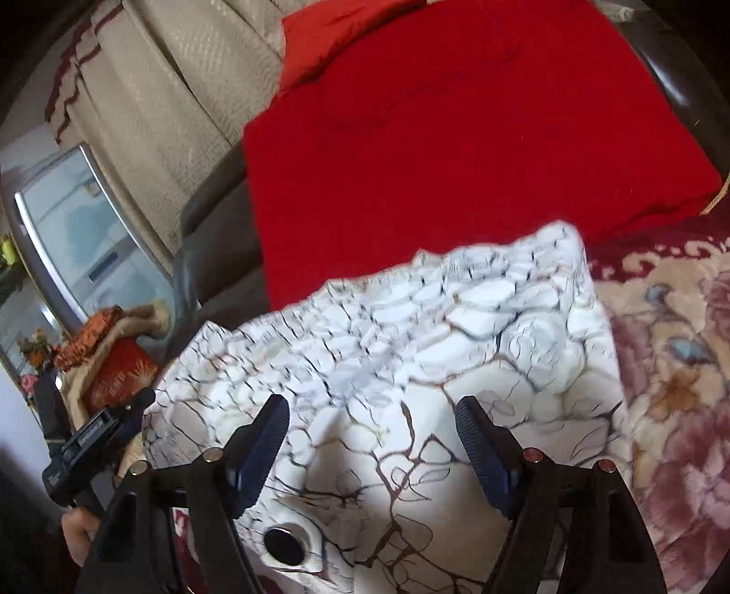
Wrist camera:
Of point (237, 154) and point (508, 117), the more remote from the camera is point (237, 154).
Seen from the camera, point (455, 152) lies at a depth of 32 cm.
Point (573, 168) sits 24 cm from the camera.
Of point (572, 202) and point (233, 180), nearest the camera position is point (572, 202).
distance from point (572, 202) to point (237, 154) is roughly 74 cm
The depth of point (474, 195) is 32 cm.
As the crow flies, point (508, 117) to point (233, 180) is 65 cm.
